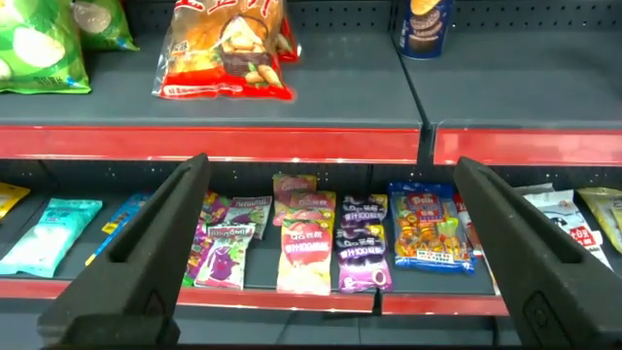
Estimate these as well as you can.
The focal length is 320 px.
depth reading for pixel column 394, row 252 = 28 inches
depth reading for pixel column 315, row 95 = 16 inches
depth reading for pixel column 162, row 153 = 15 inches
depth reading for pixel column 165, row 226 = 4 inches
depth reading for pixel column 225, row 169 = 34 inches
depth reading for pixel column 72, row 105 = 17 inches
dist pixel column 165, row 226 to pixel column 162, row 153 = 13 inches
